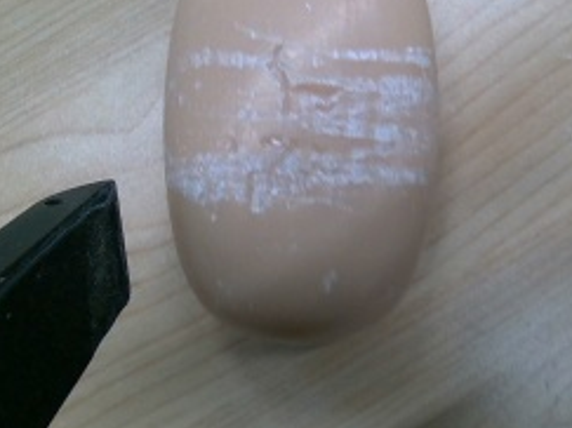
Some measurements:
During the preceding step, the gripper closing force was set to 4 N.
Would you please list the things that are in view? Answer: A peach-coloured rounded object, a black gripper finger and a pale wood-grain surface are in view.
Estimate the distance from the camera to pixel <48, 304>. Measure in millimeters. A rough figure will do. Answer in a sentence. Answer: Along the camera's viewing axis, pixel <48, 304> is 71 mm out.
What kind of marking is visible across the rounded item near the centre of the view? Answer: Rough, whitish horizontal streaks
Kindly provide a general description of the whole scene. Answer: A smooth, peach-coloured object with a rounded end lies on a pale wood-grain surface, its upper part scuffed with white streaks and small cracks. A black gripper finger enters from the lower left, and the object continues beyond the top edge of the view.
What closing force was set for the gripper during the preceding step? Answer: The gripper closing force was set to 4 N.
The peach-coloured soap bar located at <302, 130> — depth (millimeters)? A rough figure will do. Answer in a sentence. Answer: The range from the camera to the peach-coloured soap bar located at <302, 130> is 96 mm.
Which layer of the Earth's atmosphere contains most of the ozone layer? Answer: The stratosphere contains most of the ozone layer.
